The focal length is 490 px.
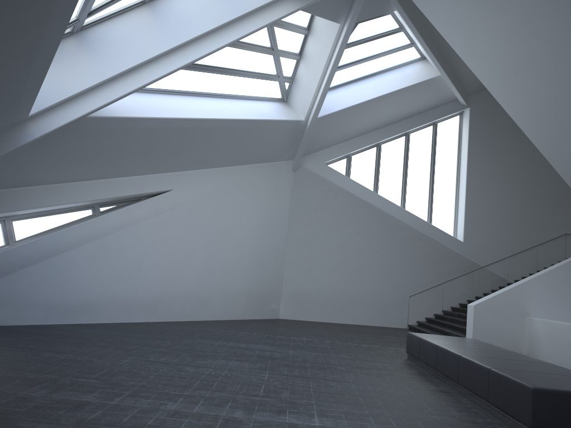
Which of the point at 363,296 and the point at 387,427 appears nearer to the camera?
the point at 387,427

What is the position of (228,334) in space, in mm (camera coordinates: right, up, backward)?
(-1400, -2944, -12116)

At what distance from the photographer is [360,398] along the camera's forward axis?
651 cm

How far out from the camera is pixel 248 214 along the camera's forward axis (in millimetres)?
16641

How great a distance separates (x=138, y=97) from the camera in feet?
39.6

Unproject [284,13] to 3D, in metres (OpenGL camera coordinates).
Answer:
(-0.02, 4.71, -11.59)

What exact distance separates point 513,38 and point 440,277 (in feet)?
37.8

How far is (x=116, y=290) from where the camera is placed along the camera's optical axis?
12.2 m

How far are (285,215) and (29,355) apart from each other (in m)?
12.1

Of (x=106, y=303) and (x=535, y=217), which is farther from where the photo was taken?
(x=535, y=217)

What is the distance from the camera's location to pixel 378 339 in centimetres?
1425

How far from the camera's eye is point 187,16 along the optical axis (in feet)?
34.2

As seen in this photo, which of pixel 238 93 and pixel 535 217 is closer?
pixel 238 93

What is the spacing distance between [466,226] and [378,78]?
23.7 feet

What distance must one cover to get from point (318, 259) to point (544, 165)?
1149 cm

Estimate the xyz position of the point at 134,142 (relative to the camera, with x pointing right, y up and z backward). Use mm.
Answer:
(-3659, 1732, -11950)

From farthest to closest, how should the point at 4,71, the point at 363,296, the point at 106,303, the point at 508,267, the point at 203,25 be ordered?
the point at 508,267, the point at 363,296, the point at 106,303, the point at 203,25, the point at 4,71

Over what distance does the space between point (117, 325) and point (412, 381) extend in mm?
6984

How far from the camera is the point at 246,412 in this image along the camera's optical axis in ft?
17.5

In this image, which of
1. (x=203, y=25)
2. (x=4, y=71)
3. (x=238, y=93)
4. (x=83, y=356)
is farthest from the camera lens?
(x=238, y=93)

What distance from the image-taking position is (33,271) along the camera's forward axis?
34.1ft

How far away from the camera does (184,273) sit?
557 inches

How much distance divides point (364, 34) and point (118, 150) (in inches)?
376
